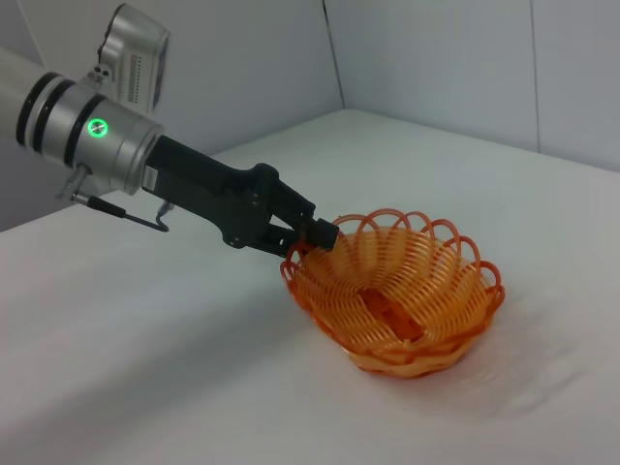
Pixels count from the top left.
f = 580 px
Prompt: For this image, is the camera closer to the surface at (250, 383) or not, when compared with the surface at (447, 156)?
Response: yes

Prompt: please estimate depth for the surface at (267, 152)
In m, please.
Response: 0.803 m

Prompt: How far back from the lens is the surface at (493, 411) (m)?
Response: 0.311 m

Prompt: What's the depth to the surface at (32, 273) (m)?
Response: 0.606 m

